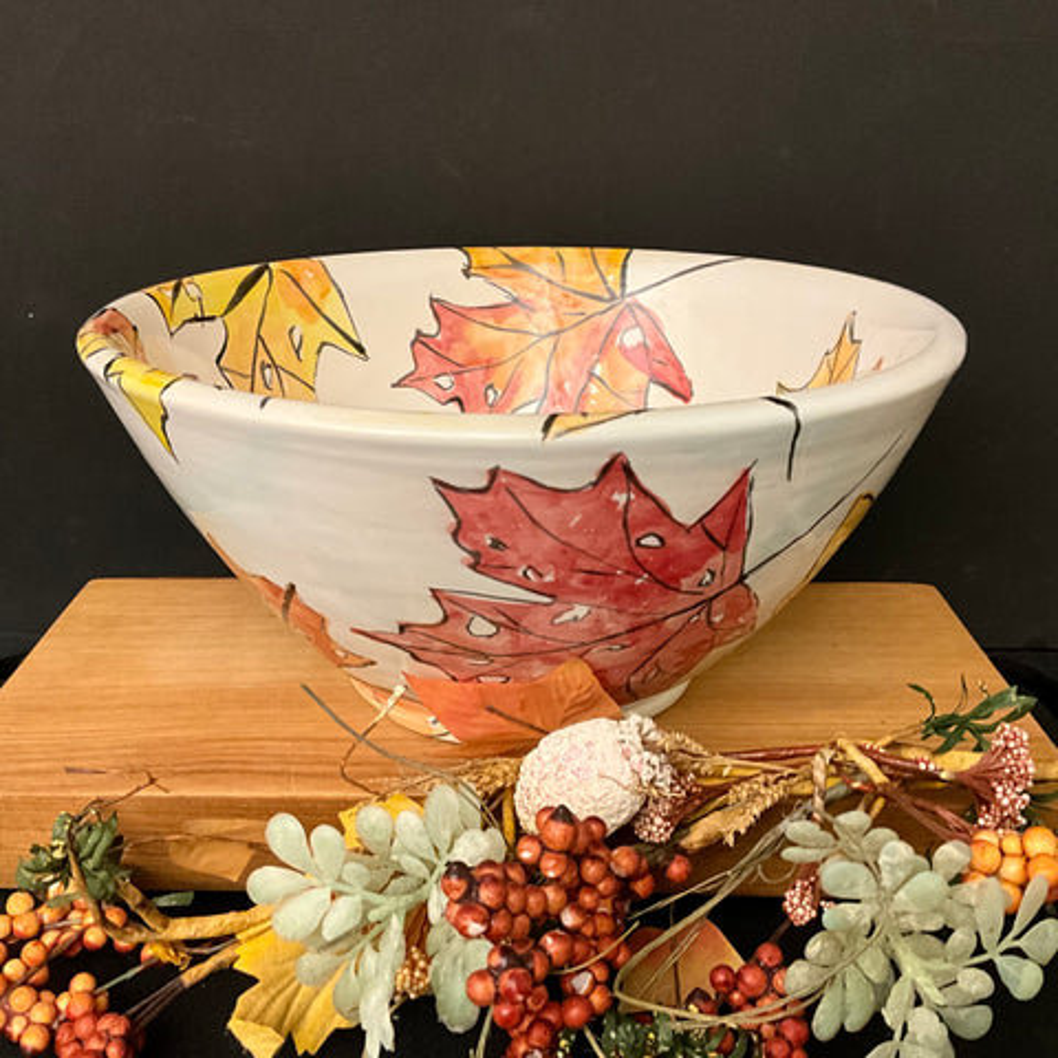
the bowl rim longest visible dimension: 27.0 centimeters
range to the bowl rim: 56.3 centimeters
